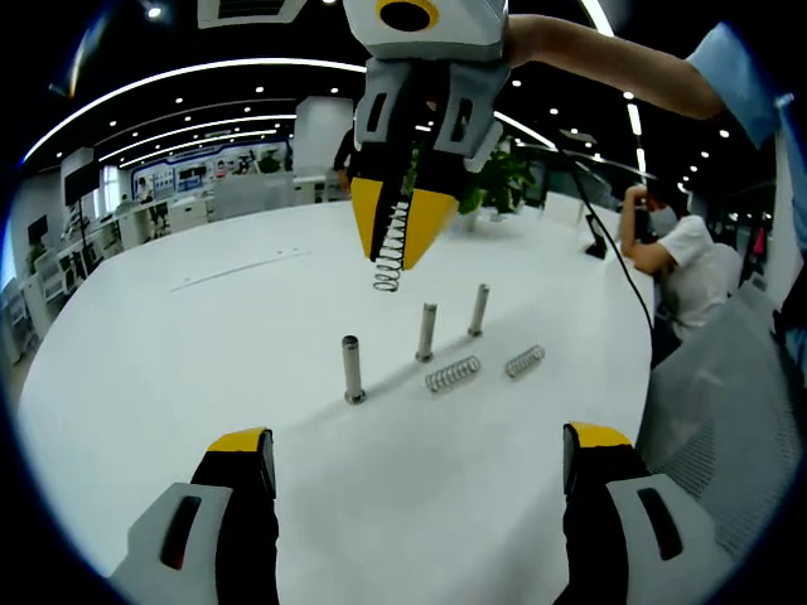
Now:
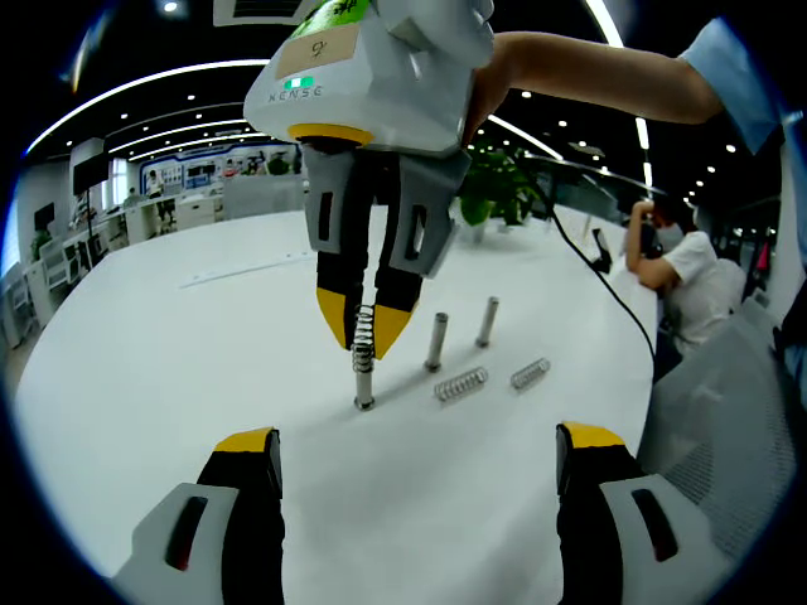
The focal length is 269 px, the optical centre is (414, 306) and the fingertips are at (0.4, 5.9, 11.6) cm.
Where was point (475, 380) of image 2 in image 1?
[467, 370]
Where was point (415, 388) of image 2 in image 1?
[406, 380]
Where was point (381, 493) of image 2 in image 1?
[374, 489]
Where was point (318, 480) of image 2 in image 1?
[311, 478]
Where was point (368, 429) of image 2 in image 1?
[360, 423]
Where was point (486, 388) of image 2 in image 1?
[479, 378]
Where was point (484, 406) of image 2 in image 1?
[478, 396]
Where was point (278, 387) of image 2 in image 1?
[270, 385]
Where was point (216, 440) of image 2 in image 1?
[210, 441]
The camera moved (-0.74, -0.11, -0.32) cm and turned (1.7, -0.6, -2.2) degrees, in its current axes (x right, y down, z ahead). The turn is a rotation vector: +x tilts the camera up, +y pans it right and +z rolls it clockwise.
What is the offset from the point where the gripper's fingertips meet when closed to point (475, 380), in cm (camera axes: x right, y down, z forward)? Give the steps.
Same point in image 1: (467, 370)
Lens distortion: small
With the camera's turn undone = (467, 370) rotated by (-1.7, 0.6, 2.2) degrees = (468, 381)
Disparity in x = 468 - 475 = -7 px, too small to triangulate
Depth by eye: about 24.4 cm
Right of the camera: about 5.8 cm
Down from the camera: about 7.1 cm
From the fingertips = (right, down, depth) - fingertips = (5.8, 7.1, 24.4) - (0.4, 5.9, 11.6) = (5.4, 1.2, 12.8) cm
Between the fingers? no
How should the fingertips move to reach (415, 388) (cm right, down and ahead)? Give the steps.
Same point in image 1: (406, 380)
Lens distortion: small
With the camera's turn undone = (406, 380) rotated by (-1.7, 0.6, 2.2) degrees = (406, 388)
Disparity in x = 406 - 415 = -9 px, too small to triangulate
Depth by eye: about 23.4 cm
Right of the camera: about 0.1 cm
Down from the camera: about 7.4 cm
From the fingertips = (right, down, depth) - fingertips = (0.1, 7.4, 23.4) - (0.4, 5.9, 11.6) = (-0.3, 1.5, 11.8) cm
Between the fingers? no
